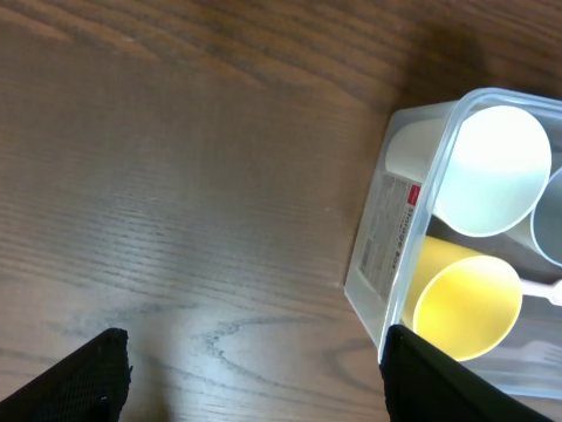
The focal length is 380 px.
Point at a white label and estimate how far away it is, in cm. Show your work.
Position in the image: (397, 198)
Endpoints: (371, 286), (402, 178)
Size in pixels = sqrt((402 - 371)**2 + (286 - 178)**2) = 112 px
Real size ~ 7.9 cm
Distance from the camera = focal length * real size / size in pixels = 380 * 7.9 / 112 = 26.8 cm
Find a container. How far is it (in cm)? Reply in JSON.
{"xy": [553, 361], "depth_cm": 38.4}
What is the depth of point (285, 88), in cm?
28.2
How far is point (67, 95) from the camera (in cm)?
26.4
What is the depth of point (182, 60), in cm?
26.8
